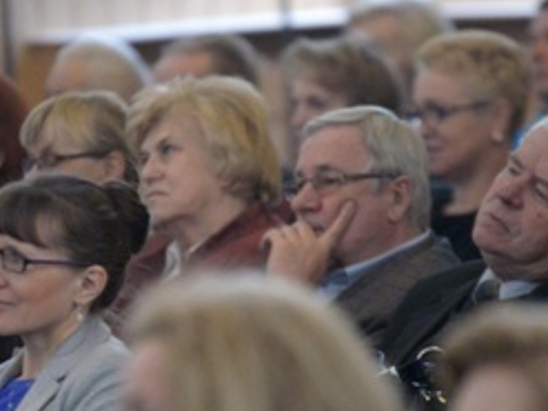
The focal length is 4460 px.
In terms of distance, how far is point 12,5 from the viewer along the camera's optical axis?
55.3ft

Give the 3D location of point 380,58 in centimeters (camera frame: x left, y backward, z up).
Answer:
(-30, -1236, 41)

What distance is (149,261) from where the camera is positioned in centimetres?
1023

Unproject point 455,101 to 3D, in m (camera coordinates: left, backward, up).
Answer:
(-0.45, -11.05, 0.26)

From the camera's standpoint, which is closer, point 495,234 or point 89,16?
point 495,234

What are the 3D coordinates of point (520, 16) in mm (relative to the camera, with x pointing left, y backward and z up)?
(-977, -17712, 748)

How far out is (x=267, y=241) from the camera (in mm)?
9099

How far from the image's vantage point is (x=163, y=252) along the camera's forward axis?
33.7 feet

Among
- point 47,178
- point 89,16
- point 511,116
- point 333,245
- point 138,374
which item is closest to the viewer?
point 138,374

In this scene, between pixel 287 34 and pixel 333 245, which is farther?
pixel 287 34

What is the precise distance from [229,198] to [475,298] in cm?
112

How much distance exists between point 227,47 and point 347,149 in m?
4.00

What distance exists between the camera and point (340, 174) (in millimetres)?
9170

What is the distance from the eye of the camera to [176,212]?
9.48m

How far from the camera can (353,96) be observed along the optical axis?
1216 centimetres

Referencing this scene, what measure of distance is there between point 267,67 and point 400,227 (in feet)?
26.5

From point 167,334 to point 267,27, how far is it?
12750 millimetres

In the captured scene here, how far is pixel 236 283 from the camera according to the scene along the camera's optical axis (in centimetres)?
477

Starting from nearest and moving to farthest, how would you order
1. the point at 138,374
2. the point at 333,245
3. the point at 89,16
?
the point at 138,374 → the point at 333,245 → the point at 89,16

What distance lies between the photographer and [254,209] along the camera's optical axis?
9.63 metres

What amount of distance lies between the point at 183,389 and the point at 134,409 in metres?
0.15

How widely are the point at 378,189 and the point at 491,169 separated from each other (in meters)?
1.81
